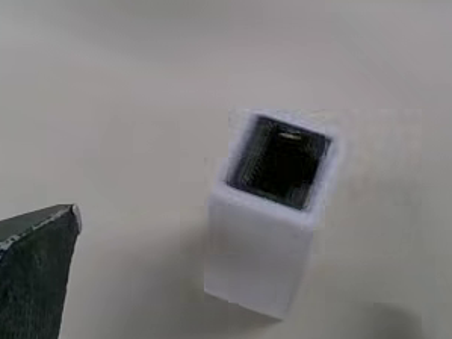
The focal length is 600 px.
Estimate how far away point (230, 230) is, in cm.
9.3
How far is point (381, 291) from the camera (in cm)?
11.6
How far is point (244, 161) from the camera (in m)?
0.093
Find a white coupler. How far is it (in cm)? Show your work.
Position in the image: (269, 214)
Opposite edges: (211, 197), (315, 229)
Size in pixels = √((315 - 211)² + (229 - 197)²) = 109 px
Real size ≈ 1.6 cm
Distance = focal length × real size / size in pixels = 600 × 1.6 / 109 = 8.8 cm
